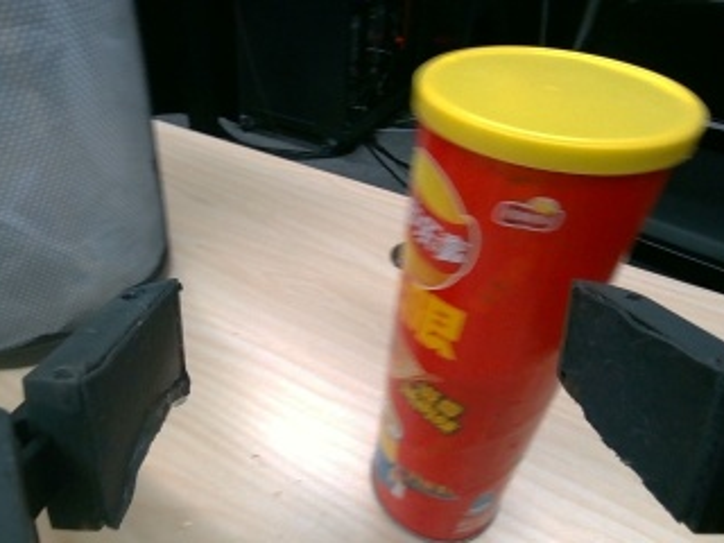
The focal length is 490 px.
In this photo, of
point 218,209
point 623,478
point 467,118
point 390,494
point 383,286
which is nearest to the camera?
point 467,118

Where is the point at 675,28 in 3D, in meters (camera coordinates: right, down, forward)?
(0.883, -0.689, 1.447)

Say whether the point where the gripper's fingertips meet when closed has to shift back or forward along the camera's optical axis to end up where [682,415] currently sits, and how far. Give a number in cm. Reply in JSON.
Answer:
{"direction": "back", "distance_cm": 4.1}

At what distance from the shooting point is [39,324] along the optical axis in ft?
0.966

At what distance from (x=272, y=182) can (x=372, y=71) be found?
1.679m

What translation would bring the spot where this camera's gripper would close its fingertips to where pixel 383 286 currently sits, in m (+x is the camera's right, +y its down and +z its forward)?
(0.015, 0.005, 0.275)

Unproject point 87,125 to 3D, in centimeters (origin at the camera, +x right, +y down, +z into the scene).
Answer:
(-14.6, -7.8, 25.1)

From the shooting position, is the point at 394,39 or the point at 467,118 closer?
the point at 467,118

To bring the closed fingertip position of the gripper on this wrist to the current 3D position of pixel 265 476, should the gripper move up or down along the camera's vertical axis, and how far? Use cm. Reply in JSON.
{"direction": "down", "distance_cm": 10.4}

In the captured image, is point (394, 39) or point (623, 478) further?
point (394, 39)

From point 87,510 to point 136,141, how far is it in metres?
0.275

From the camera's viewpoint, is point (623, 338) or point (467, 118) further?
point (467, 118)

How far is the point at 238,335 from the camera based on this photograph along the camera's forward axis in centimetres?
33.8

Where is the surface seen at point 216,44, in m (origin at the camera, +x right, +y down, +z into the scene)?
(-0.506, -0.788, 1.663)

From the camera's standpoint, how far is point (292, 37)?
1653mm

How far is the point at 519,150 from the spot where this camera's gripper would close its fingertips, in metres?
0.052

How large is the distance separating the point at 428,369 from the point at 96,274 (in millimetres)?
232

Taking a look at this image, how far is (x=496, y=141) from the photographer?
0.122 meters

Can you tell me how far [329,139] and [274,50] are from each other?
0.372m

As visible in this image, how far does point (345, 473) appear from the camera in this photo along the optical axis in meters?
0.266

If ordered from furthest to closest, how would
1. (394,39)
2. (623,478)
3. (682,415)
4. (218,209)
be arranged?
(394,39), (218,209), (623,478), (682,415)

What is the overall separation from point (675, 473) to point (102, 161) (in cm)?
29.0

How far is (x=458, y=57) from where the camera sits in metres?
0.151

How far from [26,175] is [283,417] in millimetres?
193

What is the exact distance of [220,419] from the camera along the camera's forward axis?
0.939 ft

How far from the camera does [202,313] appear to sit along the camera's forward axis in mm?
352

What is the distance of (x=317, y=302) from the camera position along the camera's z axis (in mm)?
368
